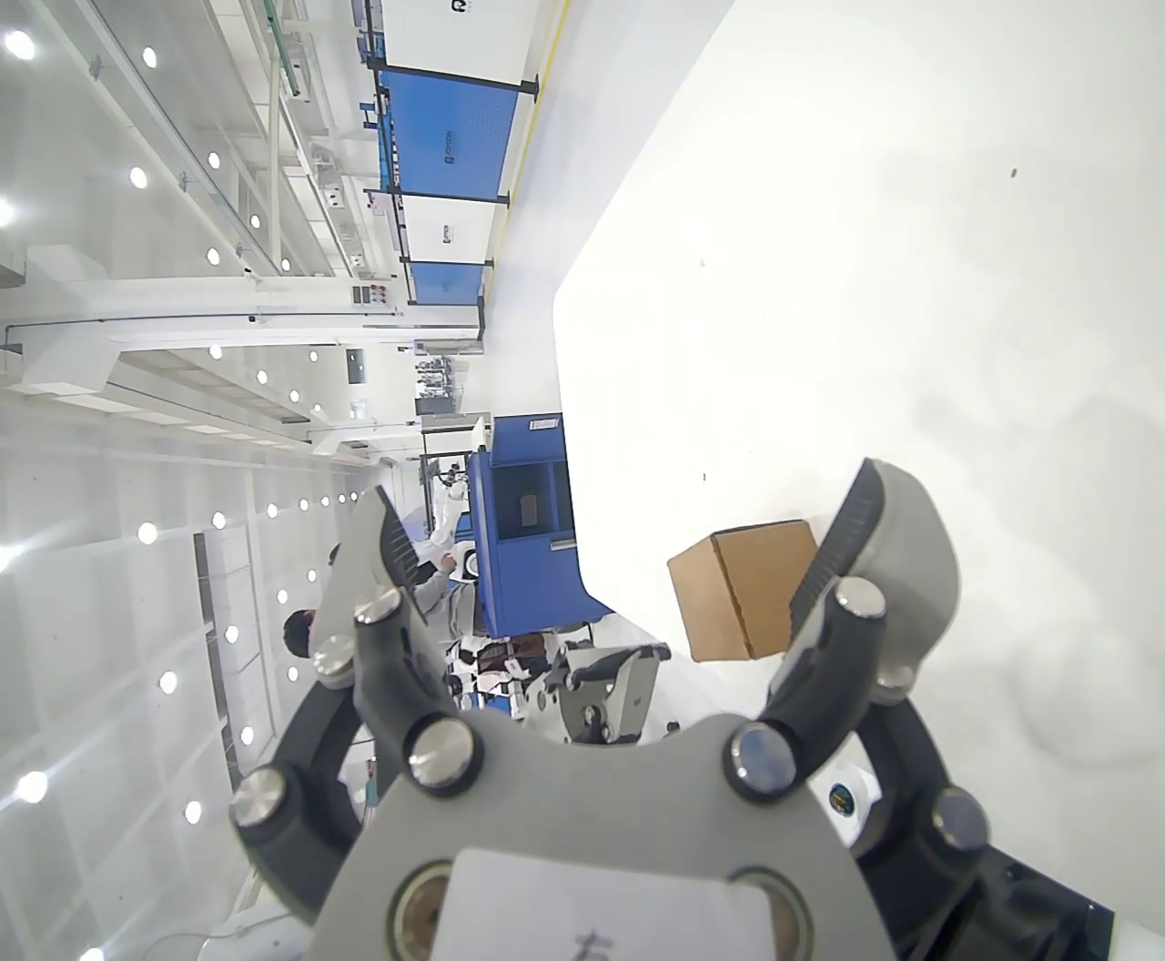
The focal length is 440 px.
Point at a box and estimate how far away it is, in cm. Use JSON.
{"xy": [742, 591], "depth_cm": 28.9}
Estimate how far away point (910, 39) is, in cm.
22.7
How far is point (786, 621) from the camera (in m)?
0.28
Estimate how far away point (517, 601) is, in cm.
144.7
